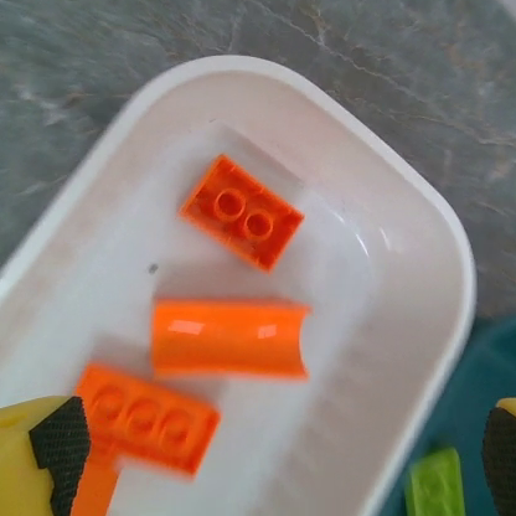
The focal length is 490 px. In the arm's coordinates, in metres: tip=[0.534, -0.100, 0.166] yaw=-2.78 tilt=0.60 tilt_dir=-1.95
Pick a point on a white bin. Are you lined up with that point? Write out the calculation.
White bin: pixel (434, 207)
Going straight down, the gripper lands at: (167, 318)
Gap right in the picture ~ 0.104 m
Gap up in the picture ~ 0.045 m
Picture right, in the arm's axes = (cos(yaw), sin(yaw)) = (cos(-2.78), sin(-2.78)) = (-0.935, -0.354)
Picture up, in the arm's axes = (-sin(yaw), cos(yaw)) = (0.354, -0.935)
Move = gap right * picture right + gap up * picture up = 0.104 * (-0.935, -0.354) + 0.045 * (0.354, -0.935) = (-0.081, -0.079) m
New position = tip + move = (0.534, -0.100) + (-0.081, -0.079) = (0.453, -0.179) m
Distance to move = sqrt((-0.081)**2 + (-0.079)**2) = 0.113 m
Lined up (within 0.02 m)? 0.113 >= 0.02, so no
